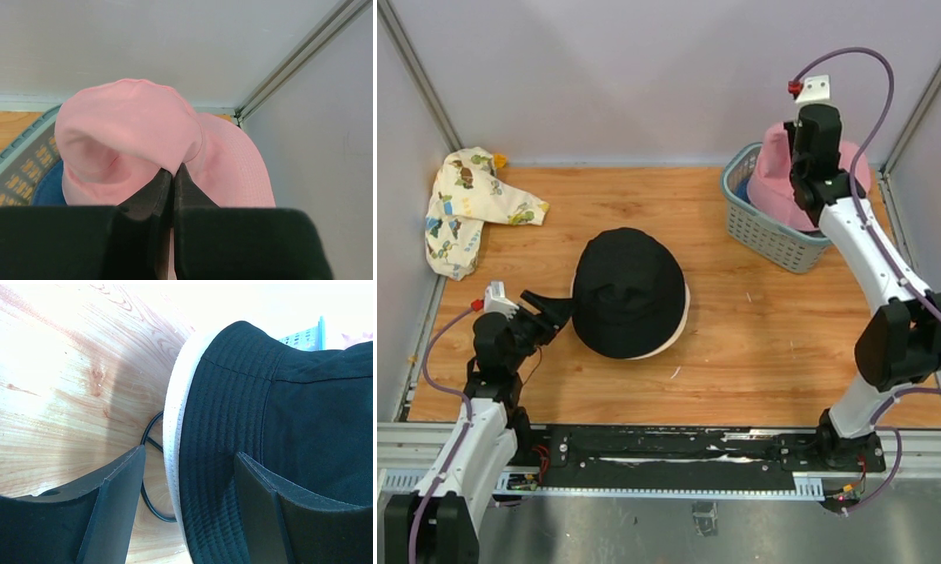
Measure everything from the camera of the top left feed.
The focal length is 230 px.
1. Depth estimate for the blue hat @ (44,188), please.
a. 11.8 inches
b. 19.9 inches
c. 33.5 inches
a.
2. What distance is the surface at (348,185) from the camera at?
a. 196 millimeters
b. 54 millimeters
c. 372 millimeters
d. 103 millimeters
c.
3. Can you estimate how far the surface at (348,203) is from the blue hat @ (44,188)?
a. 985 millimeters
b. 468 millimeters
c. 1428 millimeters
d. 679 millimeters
b.
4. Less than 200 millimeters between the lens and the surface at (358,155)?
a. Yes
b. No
b.
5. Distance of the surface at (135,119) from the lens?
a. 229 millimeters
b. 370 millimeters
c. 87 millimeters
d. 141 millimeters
d.
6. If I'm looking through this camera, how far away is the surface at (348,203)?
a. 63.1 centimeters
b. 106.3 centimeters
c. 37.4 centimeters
c.
